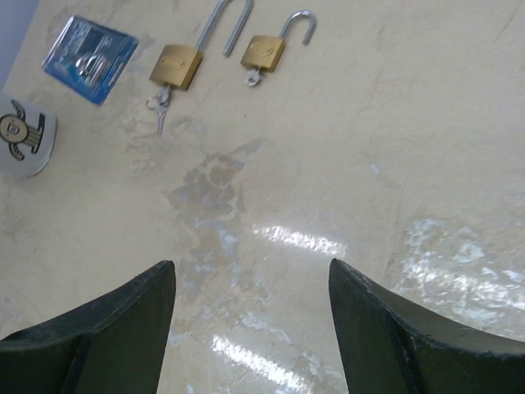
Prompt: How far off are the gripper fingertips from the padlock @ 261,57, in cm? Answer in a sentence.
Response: The straight-line distance between the gripper tips and the padlock @ 261,57 is 27cm.

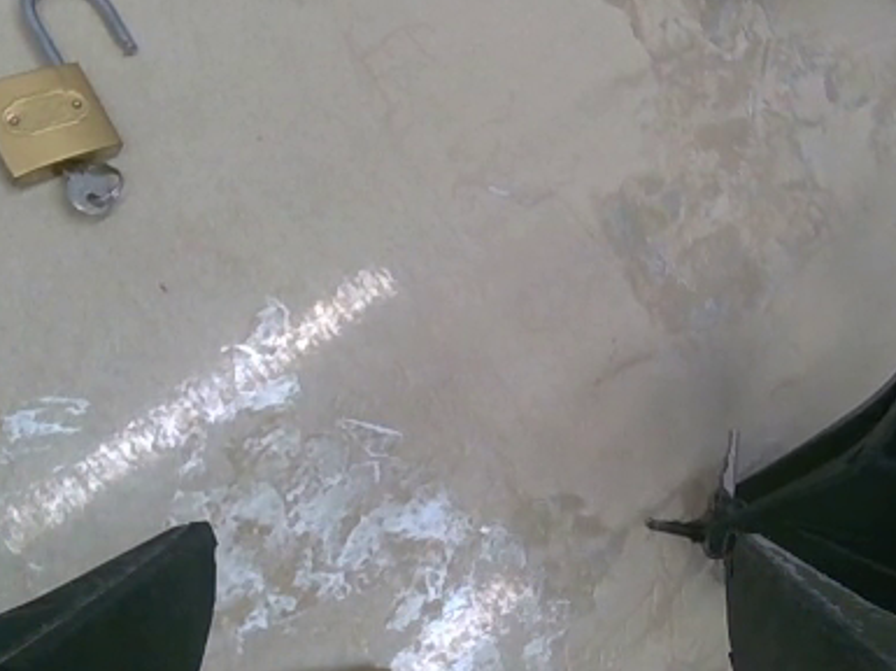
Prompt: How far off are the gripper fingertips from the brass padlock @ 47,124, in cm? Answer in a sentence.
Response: The straight-line distance between the gripper tips and the brass padlock @ 47,124 is 23cm.

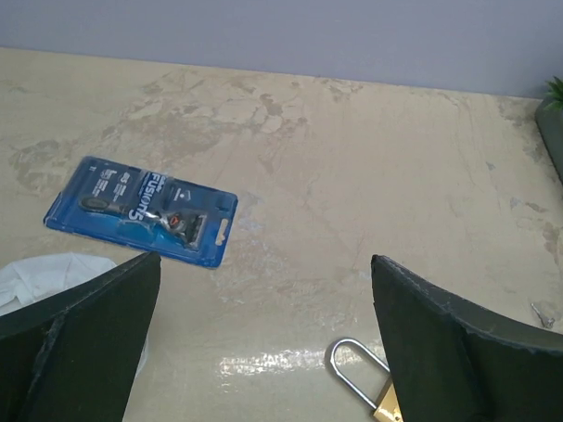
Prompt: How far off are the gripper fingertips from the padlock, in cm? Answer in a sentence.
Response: The straight-line distance between the gripper tips and the padlock is 30cm.

